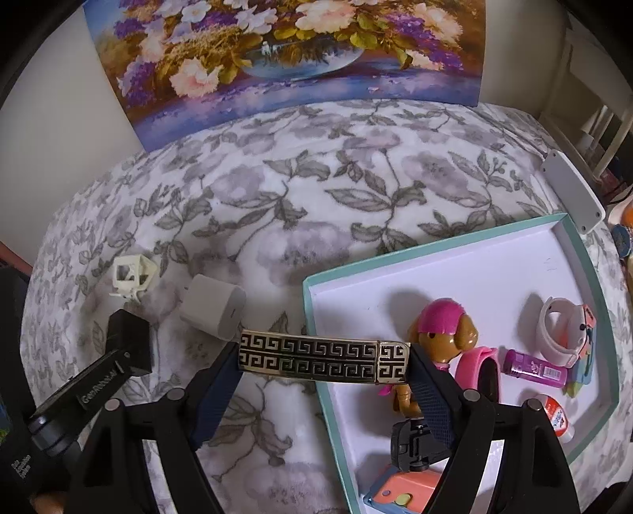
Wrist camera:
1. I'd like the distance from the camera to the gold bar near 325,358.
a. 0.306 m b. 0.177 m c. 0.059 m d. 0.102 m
d
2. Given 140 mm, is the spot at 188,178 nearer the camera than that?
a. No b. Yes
a
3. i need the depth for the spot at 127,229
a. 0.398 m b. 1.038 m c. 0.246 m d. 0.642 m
c
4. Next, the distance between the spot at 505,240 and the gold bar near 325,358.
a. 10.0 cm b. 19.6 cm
b
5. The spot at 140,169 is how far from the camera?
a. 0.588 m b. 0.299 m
b
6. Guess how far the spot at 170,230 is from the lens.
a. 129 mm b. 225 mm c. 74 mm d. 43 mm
b
